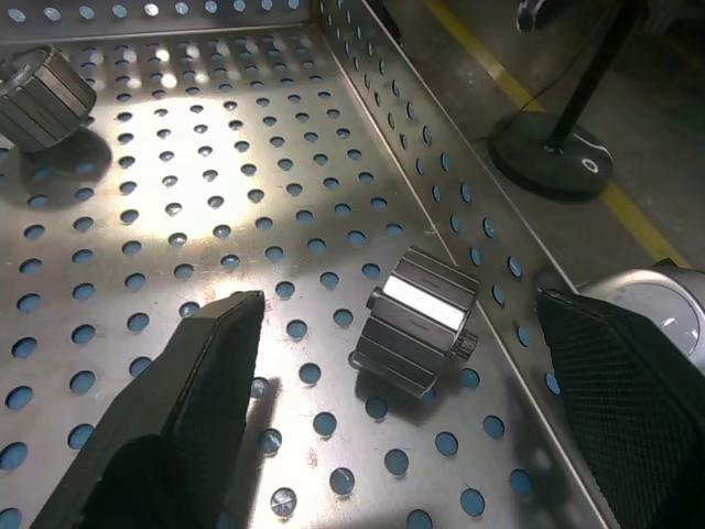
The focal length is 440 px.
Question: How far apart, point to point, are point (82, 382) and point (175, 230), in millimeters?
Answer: ~60 millimeters

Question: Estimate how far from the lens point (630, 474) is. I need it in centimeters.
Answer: Its depth is about 6.9 centimeters.

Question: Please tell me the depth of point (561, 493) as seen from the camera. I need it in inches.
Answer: It's about 4.5 inches away.

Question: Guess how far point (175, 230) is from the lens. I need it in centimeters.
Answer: About 15.6 centimeters.

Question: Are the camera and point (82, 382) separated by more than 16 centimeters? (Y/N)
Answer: N

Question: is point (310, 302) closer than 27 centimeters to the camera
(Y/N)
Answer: Y

